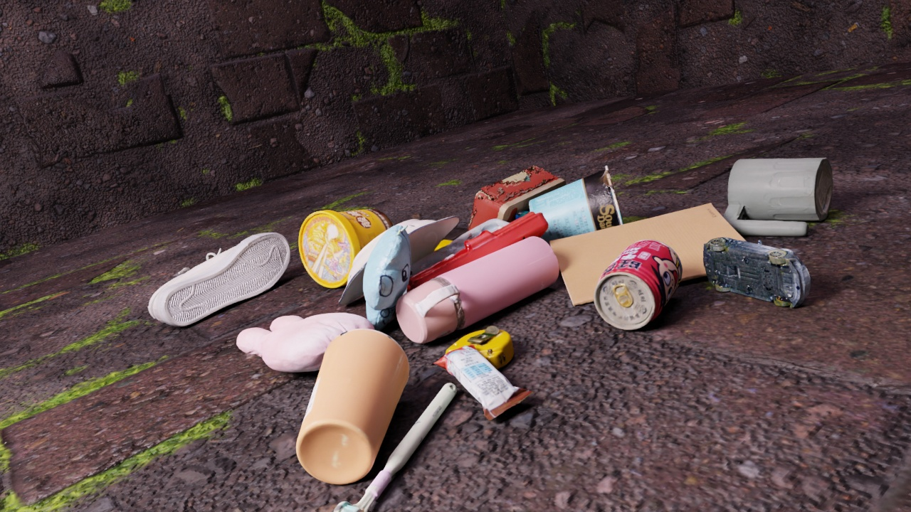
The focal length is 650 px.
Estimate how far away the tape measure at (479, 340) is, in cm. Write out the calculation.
Edges: (455, 341), (513, 357)
Actual span across the view ≈ 5.8 cm
Span in pixels = √((513 − 455)² + (357 − 341)²) = 60 px
Distance = focal length × actual span / span in pixels = 650 × 5.8 / 60 = 62.8 cm
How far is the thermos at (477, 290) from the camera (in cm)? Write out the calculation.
Edges: (399, 327), (556, 255)
Actual span across the view ≈ 19.5 cm
Span in pixels = √((556 − 399)² + (327 − 255)²) = 173 px
Distance = focal length × actual span / span in pixels = 650 × 19.5 / 173 = 73.3 cm
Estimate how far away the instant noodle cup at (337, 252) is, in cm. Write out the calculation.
Edges: (301, 225), (391, 225)
Actual span across the view ≈ 14.2 cm
Span in pixels = 391 − 301 = 90 px
Distance = focal length × actual span / span in pixels = 650 × 14.2 / 90 = 102.6 cm
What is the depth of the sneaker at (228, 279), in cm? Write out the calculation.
Edges: (148, 311), (290, 249)
Actual span across the view ≈ 24.6 cm
Span in pixels = √((290 − 148)² + (311 − 249)²) = 155 px
Distance = focal length × actual span / span in pixels = 650 × 24.6 / 155 = 103.2 cm
